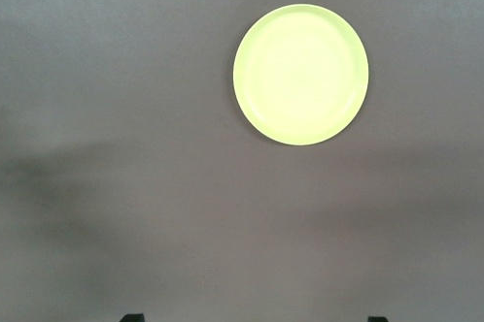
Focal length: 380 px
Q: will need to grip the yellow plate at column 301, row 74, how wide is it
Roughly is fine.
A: 0.19 m
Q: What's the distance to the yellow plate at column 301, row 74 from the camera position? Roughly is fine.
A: 0.52 m
